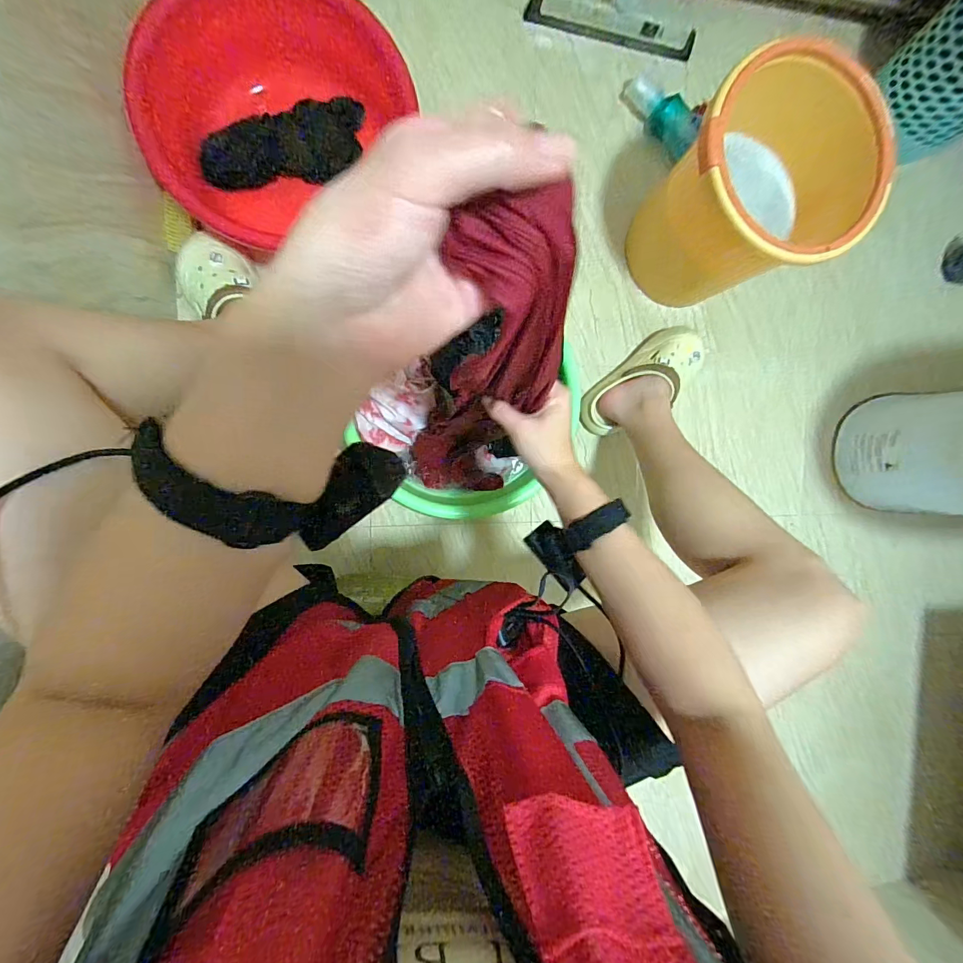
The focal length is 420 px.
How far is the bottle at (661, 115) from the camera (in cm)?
74.7
